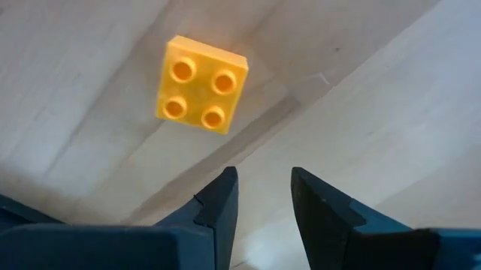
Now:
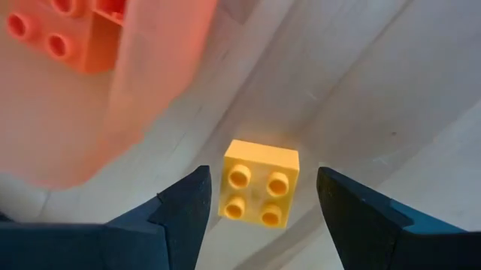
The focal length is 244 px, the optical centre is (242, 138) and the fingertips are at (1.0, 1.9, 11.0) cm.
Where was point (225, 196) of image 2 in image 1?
[165, 92]
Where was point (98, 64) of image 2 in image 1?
out of view
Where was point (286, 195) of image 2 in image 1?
[232, 93]
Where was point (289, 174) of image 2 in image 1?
[237, 73]
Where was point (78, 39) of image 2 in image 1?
out of view
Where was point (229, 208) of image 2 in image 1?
[169, 105]
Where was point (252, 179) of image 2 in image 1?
[198, 74]
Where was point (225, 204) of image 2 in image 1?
[165, 101]
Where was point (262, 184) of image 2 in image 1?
[208, 80]
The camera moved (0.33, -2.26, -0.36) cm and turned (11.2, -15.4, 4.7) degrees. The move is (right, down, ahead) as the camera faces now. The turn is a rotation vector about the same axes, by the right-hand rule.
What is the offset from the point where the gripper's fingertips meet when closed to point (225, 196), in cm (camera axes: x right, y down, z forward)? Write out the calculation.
Match in image 1: (165, 92)
Lens distortion: small
Without the rotation = (165, 92) rotated by (-11.2, 15.4, -4.7) degrees = (232, 145)
Disparity in y = 145 − 196 = -51 px
Pixels from centre = 145 − 138 = 7 px
Depth = (focal length × move down − pixels from centre × move ahead) / disparity = (244 × (-2.26) − 7 × (-0.36)) / (-51) = (-551.44 − (-2.52)) / (-51) = -548.92 / (-51) = 10.8 cm
Right of the camera = (x − centre x) × depth / focal length = (225 − 242) × 10.8 / 244 = -0.8 cm
Down from the camera = (y − centre y) × depth / focal length = (196 − 138) × 10.8 / 244 = 2.6 cm
From the fingertips = (right, down, depth) − fingertips = (-0.8, 2.6, 10.8) − (1.0, 1.9, 11.0) = (-1.8, 0.7, -0.2) cm
Would closing now pinch that exact spot? yes
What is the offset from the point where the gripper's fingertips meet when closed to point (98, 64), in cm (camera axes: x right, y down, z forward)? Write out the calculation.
Match in image 1: out of view, so can't triangulate
Depth ≈ 10.3 cm
Right of the camera = (x − centre x) × depth / focal length = (98 − 242) × 10.3 / 244 = -6.1 cm
Down from the camera = (y − centre y) × depth / focal length = (64 − 138) × 10.3 / 244 = -3.1 cm
From the fingertips = (right, down, depth) − fingertips = (-6.1, -3.1, 10.3) − (1.0, 1.9, 11.0) = (-7.1, -5.0, -0.7) cm
Would closing now pinch that exact spot? no
